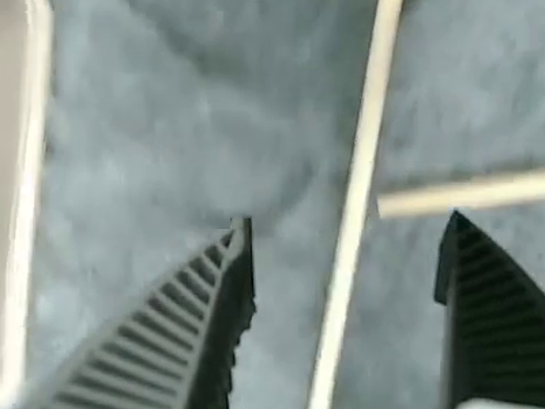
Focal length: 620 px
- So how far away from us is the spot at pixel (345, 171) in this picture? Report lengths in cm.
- 16.2 centimetres.
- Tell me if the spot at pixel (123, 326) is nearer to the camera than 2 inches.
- Nope.
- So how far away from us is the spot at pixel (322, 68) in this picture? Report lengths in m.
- 0.155 metres.
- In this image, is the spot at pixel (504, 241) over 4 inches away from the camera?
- Yep.
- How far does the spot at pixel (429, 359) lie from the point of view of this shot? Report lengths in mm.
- 175 millimetres.
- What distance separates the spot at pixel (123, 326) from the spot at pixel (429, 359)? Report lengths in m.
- 0.103 metres.
